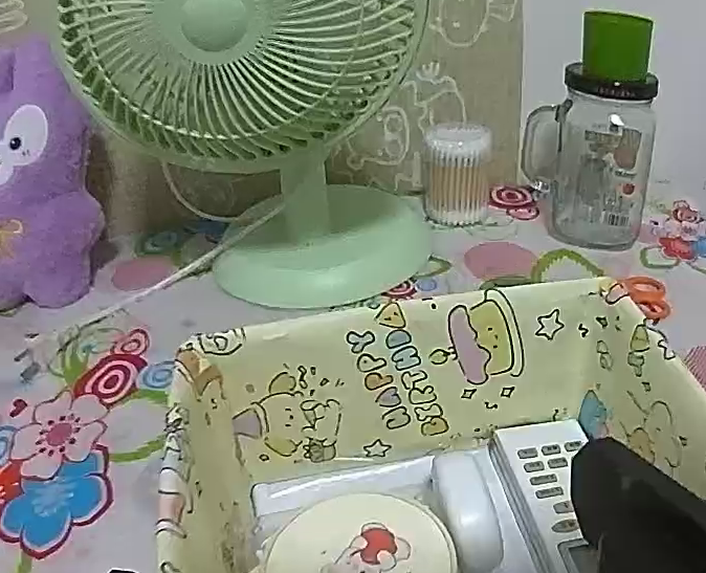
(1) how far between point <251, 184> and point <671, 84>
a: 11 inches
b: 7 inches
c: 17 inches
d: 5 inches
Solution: c
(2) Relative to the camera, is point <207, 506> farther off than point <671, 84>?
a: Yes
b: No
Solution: b
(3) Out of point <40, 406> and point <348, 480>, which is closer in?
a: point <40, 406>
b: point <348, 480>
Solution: b
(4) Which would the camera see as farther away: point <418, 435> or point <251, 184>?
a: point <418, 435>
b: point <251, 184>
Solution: b
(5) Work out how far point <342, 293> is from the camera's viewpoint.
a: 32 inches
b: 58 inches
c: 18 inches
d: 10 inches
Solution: c
